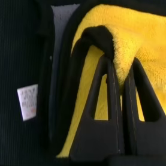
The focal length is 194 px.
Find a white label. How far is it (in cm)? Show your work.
Pixel: (28, 102)
Endpoints: (26, 86), (32, 117)
Apparent size = sqrt((32 - 26)^2 + (117 - 86)^2) = 32 px
Real size ≈ 2.5 cm
Depth = focal length * real size / apparent size = 194 * 2.5 / 32 = 15.2 cm
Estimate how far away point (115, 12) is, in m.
0.18
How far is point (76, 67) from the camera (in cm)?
15.2
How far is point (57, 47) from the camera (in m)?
0.16
